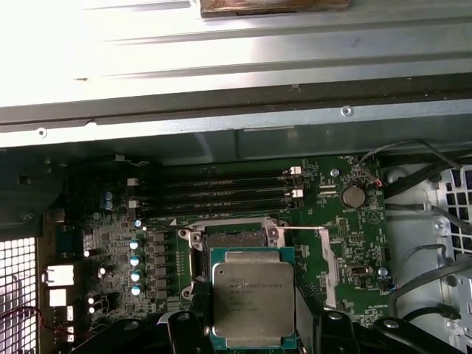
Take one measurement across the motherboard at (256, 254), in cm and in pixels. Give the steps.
True size: about 27.9 cm
Opposite edges: (90, 263), (389, 248)
Size in the image = sqrt((389 - 90)^2 + (263 - 248)^2) = 299 px
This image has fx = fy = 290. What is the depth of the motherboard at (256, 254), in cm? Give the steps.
Distance = focal length * true size / size in the image = 290 * 27.9 / 299 = 27.1 cm
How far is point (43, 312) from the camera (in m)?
0.240
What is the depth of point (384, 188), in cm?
28.3
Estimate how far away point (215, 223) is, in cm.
27.3
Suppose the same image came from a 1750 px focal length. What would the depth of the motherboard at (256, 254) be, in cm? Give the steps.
Distance = focal length * true size / size in the image = 1750 * 27.9 / 299 = 163.3 cm
